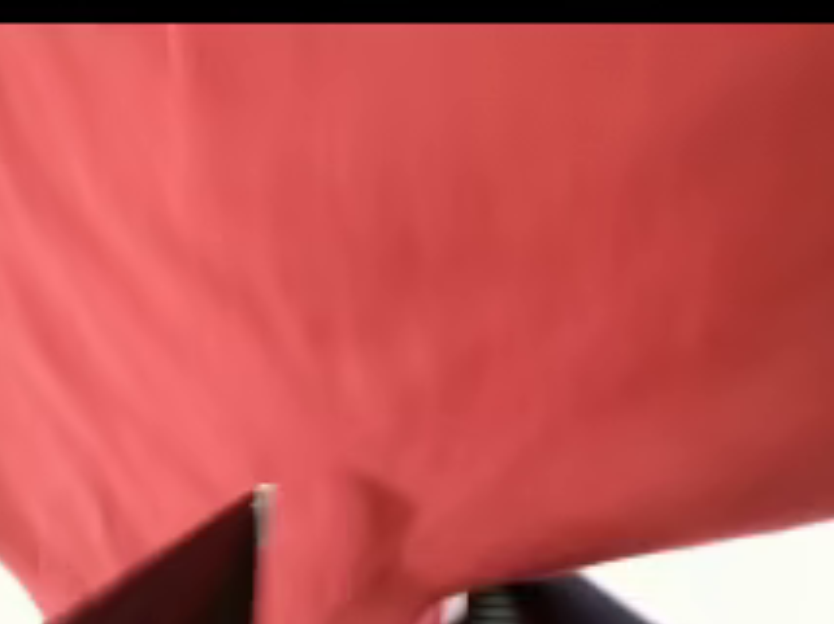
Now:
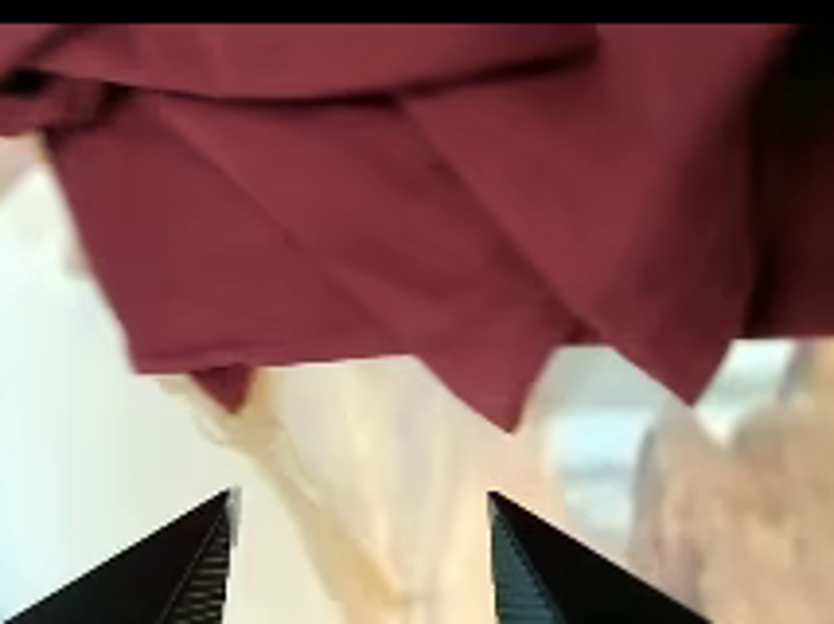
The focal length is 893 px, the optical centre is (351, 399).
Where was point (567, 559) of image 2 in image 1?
on the gripper
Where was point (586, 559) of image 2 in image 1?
on the gripper
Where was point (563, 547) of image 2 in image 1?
on the gripper
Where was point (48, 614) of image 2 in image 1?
on the gripper
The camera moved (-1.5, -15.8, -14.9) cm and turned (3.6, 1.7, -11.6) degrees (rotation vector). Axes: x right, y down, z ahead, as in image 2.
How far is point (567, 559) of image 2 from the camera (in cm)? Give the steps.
Match in image 1: it moves with the camera, so can't triangulate
Depth ≈ 16.8 cm
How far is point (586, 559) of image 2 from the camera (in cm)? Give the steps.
Match in image 1: it moves with the camera, so can't triangulate
Depth ≈ 17.2 cm
